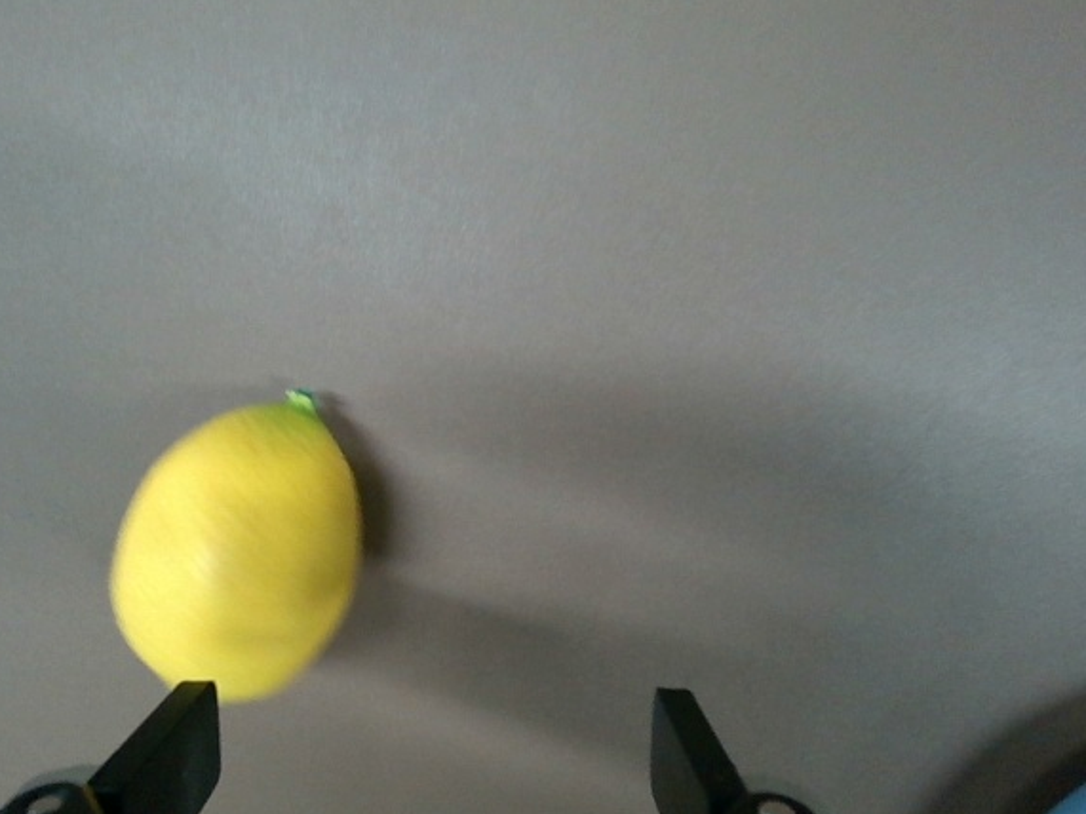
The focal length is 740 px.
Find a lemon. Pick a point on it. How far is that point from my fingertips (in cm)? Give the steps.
Where the fingertips would meet: at (437, 724), depth ≈ 16.4 cm
Lemon: at (238, 548), depth ≈ 19.4 cm
Ahead = object depth − fingertip depth = 19.4 − 16.4 = 3.0 cm
Right of the fingertips ≈ -5.4 cm
Down from the fingertips ≈ -3.5 cm
Distance = √(ahead² + right² + down²) = √(3.0² + (-5.4)² + (-3.5)²) = 7.1 cm
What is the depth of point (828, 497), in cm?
23.3
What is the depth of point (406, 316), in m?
0.23
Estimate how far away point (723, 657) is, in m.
0.25
